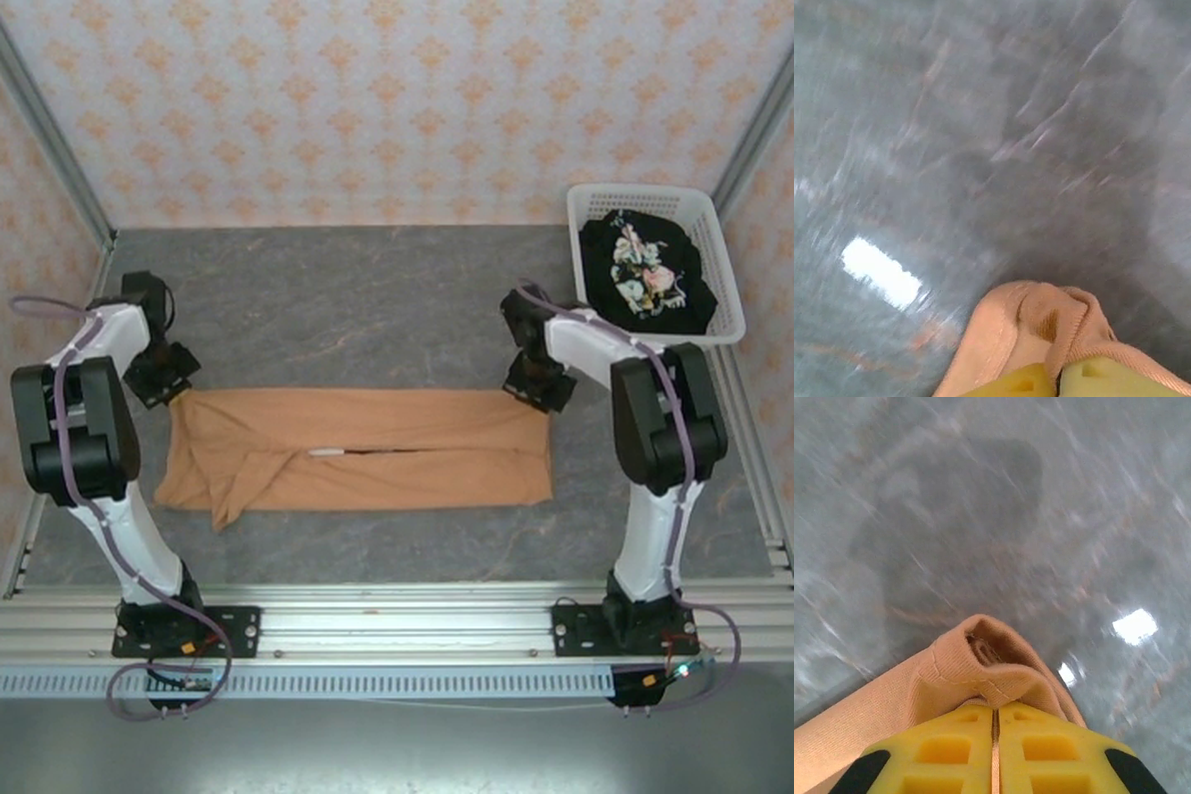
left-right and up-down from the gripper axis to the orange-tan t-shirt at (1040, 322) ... left: 0.4 cm, up: 0.0 cm
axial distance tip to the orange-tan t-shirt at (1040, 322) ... 1.6 cm
